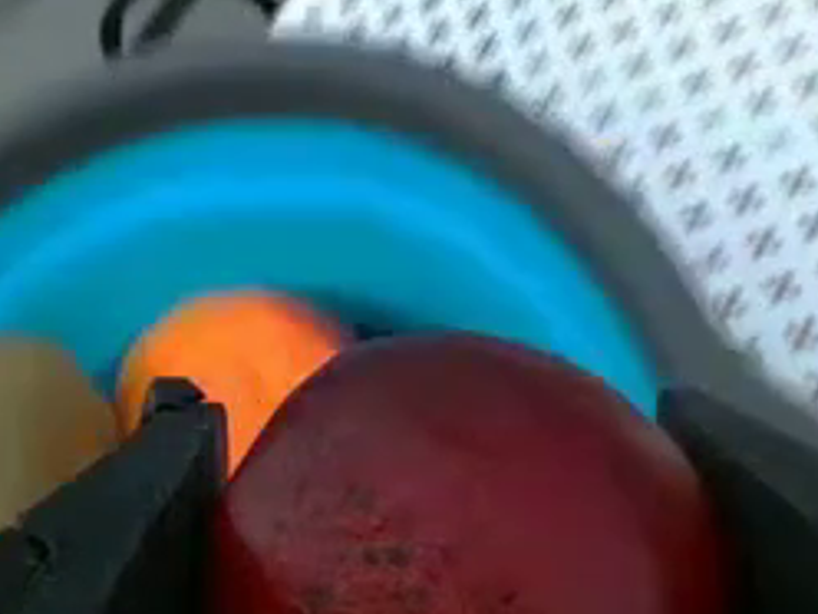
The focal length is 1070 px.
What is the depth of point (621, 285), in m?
0.155
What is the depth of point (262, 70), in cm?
20.2
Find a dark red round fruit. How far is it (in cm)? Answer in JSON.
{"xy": [466, 569], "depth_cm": 7.6}
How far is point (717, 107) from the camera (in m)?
0.249
